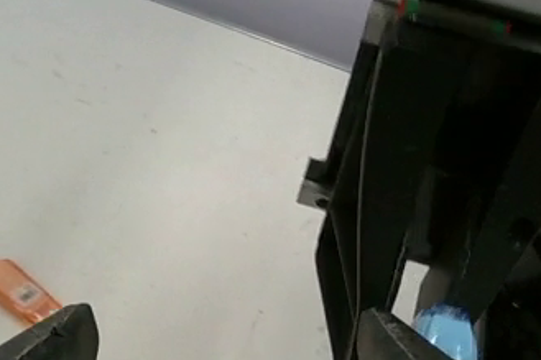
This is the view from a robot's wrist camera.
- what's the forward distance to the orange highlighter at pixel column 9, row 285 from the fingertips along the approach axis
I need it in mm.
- approximately 177 mm
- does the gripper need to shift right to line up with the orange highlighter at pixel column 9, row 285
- no
